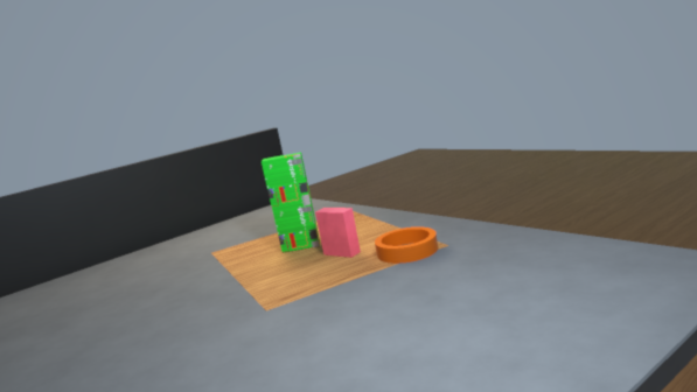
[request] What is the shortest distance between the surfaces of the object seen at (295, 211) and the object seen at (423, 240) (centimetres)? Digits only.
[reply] 13.1
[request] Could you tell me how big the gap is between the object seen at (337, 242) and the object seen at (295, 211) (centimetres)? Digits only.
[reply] 4.1
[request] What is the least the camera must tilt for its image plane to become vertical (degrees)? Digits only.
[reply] 13
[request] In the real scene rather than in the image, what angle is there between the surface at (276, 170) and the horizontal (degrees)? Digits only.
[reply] 90
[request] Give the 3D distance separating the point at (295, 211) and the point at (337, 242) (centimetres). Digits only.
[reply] 10.9
